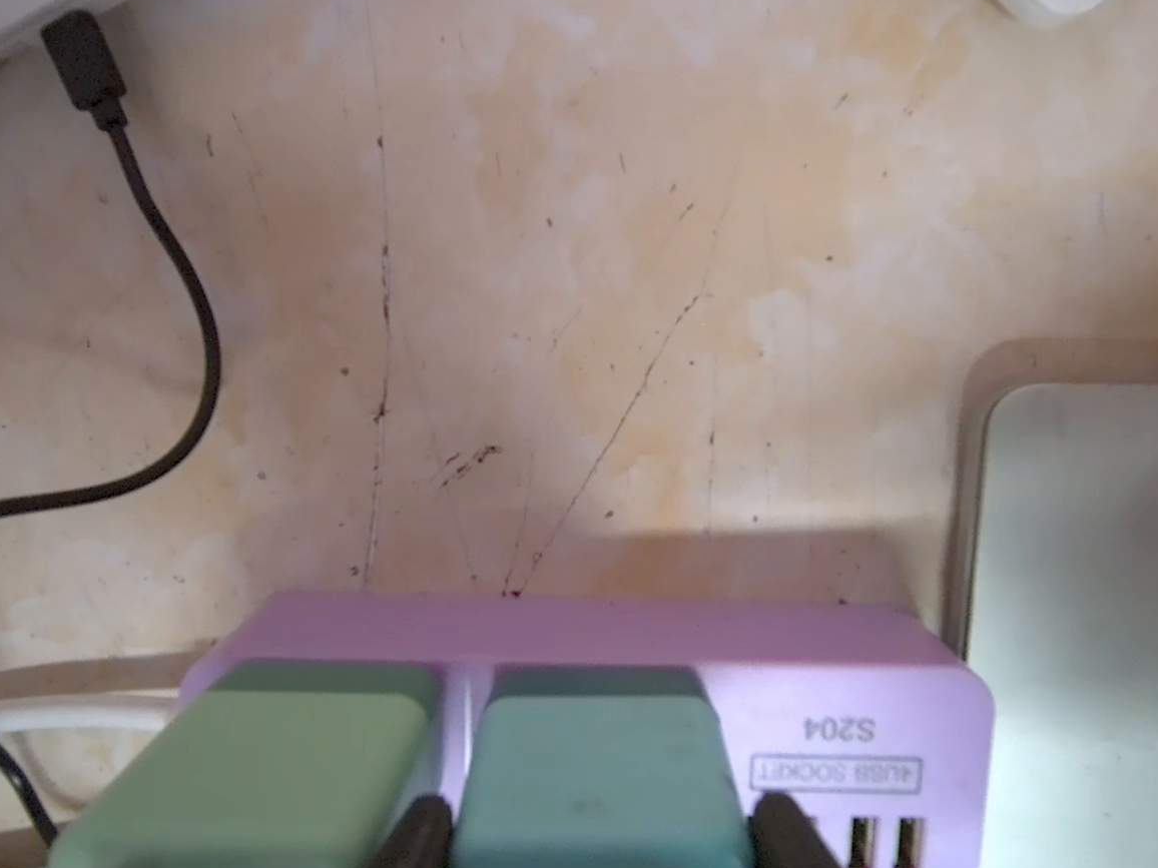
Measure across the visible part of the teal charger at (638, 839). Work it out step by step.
Actual span ≈ 3.7 cm
Edge pixels: (455, 842), (750, 838)
Span in pixels = √((750 - 455)² + (842 - 838)²) = 295 px
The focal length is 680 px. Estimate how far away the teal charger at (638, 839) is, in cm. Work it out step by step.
Depth = focal length × actual span / span in pixels = 680 × 3.7 / 295 = 8.5 cm
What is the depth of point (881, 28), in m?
0.142
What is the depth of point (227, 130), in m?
0.144
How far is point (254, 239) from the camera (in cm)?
14.7
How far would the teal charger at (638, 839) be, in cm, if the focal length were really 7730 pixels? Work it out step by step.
Depth = focal length × actual span / span in pixels = 7730 × 3.7 / 295 = 97.0 cm
